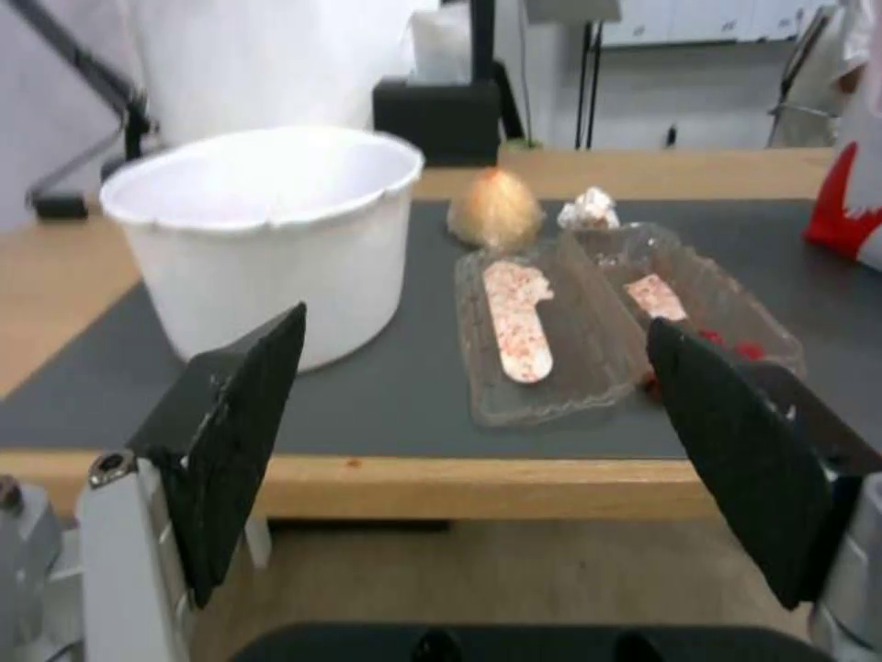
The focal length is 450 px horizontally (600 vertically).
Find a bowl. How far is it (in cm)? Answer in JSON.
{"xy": [266, 233], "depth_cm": 25.0}
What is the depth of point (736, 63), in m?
3.018
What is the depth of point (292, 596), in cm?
107.6
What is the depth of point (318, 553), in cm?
115.8
